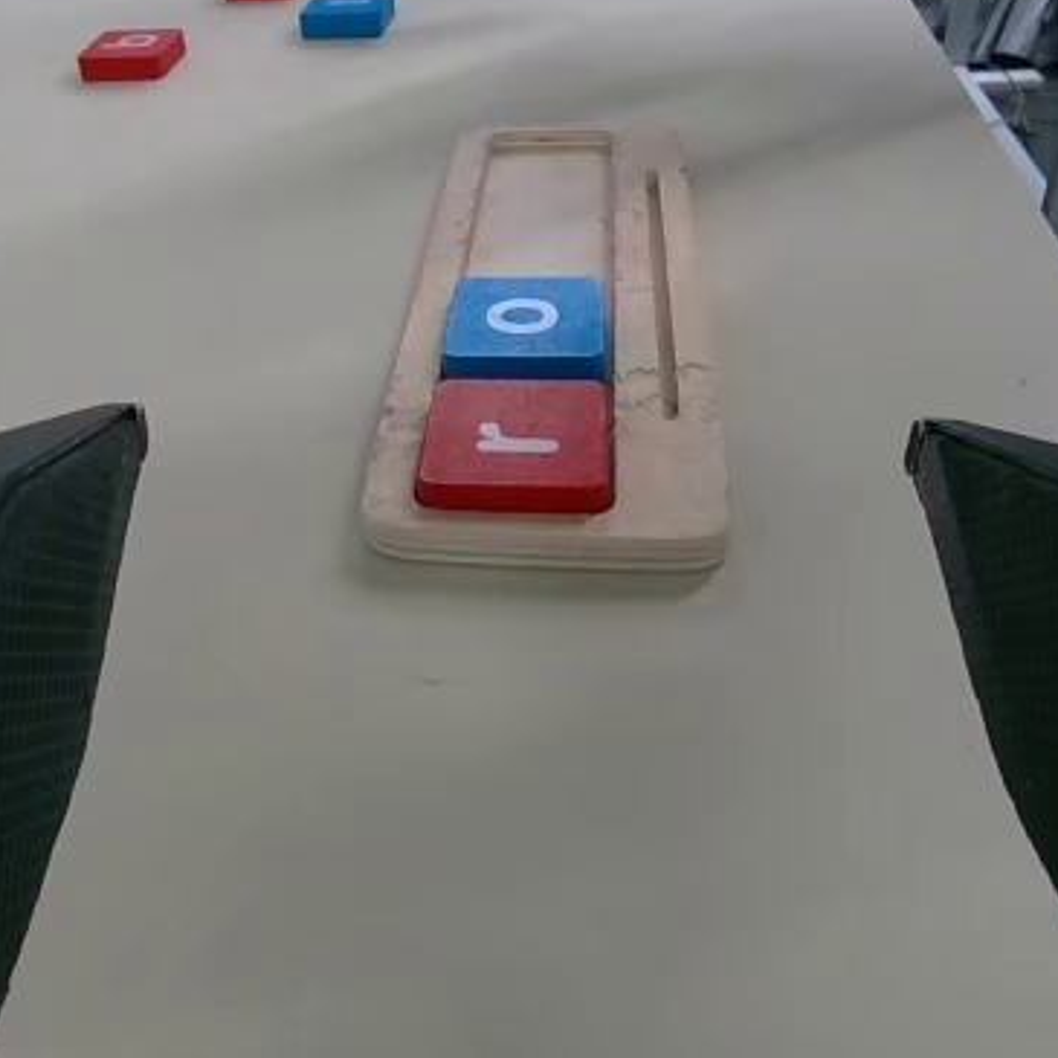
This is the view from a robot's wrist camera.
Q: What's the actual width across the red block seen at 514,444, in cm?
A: Roughly 3.1 centimeters.
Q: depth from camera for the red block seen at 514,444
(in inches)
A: Roughly 7.5 inches.
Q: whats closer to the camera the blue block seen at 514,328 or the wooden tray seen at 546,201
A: The blue block.
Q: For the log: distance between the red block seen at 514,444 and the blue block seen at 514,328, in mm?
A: Roughly 34 millimeters.
